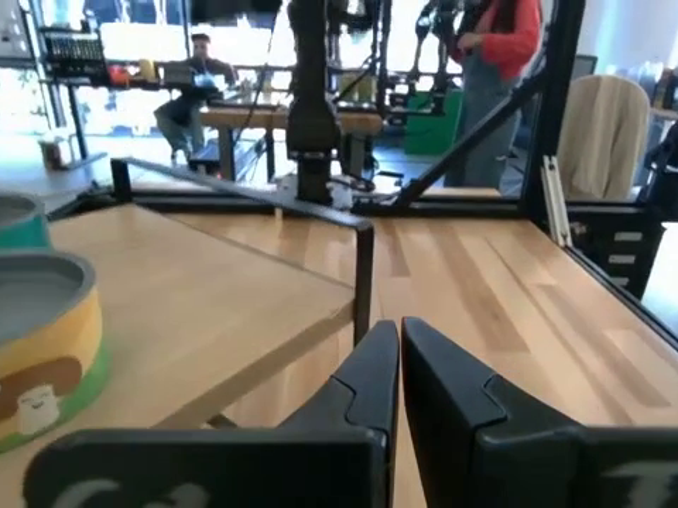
Measured from the camera, point x=351, y=361 is 8 cm away.
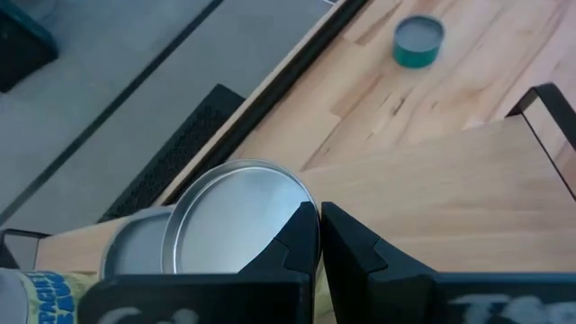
Measured from the camera, point x=175, y=232 is 13 cm away.
